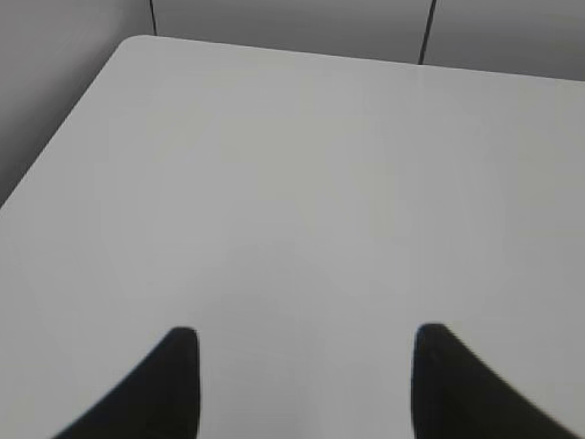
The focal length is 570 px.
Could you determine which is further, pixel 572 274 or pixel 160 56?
pixel 160 56

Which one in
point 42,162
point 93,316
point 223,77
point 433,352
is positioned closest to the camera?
point 433,352

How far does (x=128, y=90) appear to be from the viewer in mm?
650

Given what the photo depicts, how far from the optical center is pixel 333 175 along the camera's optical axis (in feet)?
1.842

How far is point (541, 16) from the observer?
744mm

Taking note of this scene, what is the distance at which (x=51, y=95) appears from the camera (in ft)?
2.012

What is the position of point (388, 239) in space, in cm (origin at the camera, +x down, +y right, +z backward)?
(1.8, 8.5, -50.6)

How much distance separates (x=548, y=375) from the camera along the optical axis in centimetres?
41.9

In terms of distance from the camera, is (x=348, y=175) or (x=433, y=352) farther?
(x=348, y=175)

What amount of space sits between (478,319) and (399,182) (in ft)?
0.535

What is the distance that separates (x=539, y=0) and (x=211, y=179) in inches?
19.55

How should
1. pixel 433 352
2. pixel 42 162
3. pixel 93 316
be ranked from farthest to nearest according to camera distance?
1. pixel 42 162
2. pixel 93 316
3. pixel 433 352

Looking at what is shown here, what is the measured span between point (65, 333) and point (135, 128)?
25.1 cm

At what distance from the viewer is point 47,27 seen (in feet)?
1.914

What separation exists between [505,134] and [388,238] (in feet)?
0.723

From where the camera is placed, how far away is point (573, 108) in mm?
666

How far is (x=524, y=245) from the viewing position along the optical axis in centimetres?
50.8

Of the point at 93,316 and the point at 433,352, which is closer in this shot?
the point at 433,352

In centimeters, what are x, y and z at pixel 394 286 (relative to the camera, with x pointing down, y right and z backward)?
(5.4, 8.3, -46.9)

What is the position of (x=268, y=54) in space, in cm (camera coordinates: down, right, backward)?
(-21.1, -3.0, -72.3)

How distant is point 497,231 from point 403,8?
380 mm

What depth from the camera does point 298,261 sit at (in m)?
0.482

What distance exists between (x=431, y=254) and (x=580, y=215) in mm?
161
